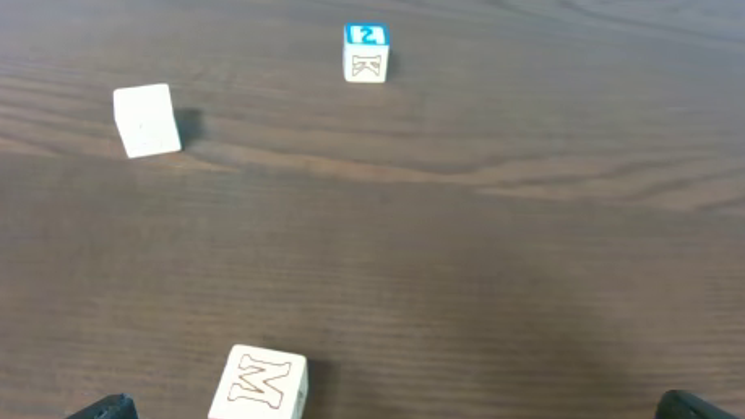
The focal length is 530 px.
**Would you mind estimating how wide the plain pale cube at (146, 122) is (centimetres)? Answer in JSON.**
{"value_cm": 3.3}

